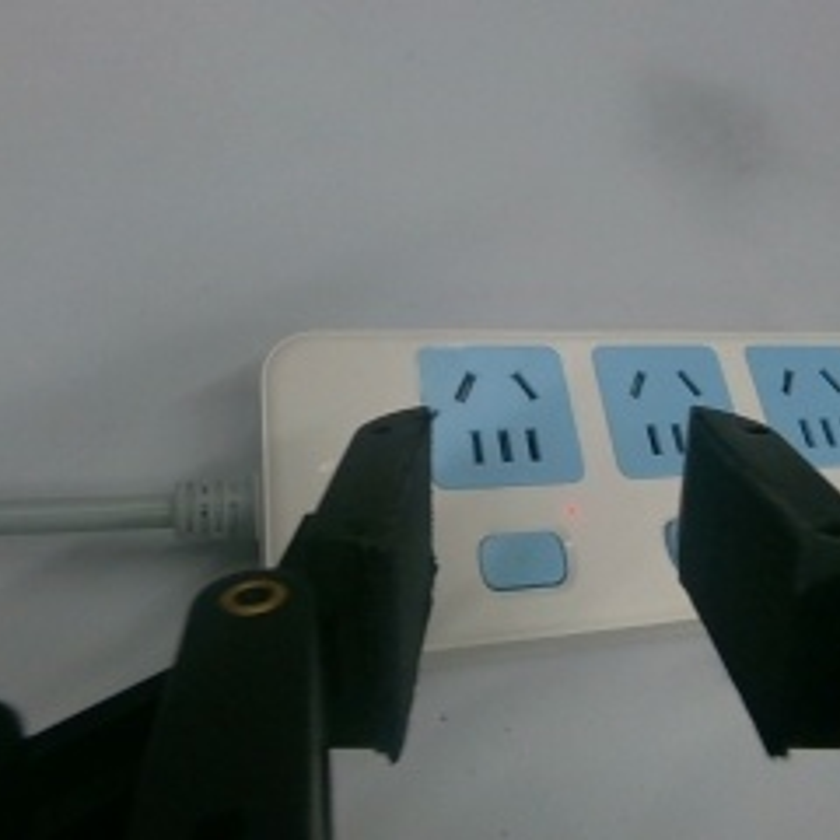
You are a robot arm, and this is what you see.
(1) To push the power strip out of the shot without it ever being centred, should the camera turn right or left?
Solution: left
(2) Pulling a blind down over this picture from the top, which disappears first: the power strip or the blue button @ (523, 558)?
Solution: the power strip
